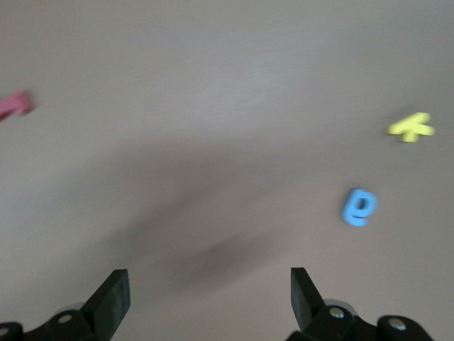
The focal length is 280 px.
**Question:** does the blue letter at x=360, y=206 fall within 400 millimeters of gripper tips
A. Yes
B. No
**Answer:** A.

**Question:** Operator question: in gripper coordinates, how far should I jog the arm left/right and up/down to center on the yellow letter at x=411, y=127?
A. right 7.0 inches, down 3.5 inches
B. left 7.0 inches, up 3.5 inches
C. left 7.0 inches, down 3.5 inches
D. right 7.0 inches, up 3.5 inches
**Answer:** D.

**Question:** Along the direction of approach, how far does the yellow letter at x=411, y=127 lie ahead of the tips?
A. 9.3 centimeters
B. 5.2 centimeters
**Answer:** A.

